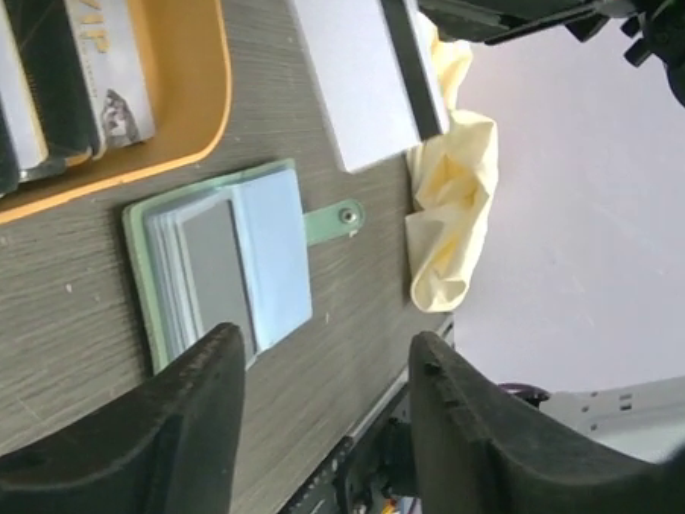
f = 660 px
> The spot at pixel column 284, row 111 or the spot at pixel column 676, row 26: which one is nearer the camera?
The spot at pixel column 676, row 26
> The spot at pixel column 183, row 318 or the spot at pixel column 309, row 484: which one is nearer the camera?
The spot at pixel column 183, row 318
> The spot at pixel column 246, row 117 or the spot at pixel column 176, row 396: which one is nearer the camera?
The spot at pixel column 176, row 396
